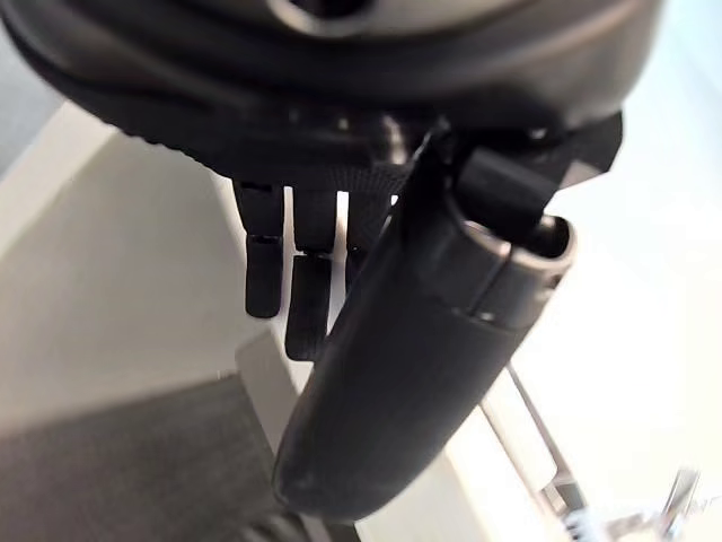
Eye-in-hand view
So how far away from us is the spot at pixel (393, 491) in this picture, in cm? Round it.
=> 8 centimeters from the camera.
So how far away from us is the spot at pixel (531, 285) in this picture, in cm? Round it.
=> 5 centimeters from the camera.
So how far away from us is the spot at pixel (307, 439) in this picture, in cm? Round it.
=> 8 centimeters from the camera.
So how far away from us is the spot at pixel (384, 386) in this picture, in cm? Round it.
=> 6 centimeters from the camera.
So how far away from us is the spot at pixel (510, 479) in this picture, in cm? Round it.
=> 15 centimeters from the camera.
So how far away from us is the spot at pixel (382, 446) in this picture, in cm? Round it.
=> 7 centimeters from the camera.
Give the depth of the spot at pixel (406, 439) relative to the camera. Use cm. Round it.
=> Roughly 7 centimeters.
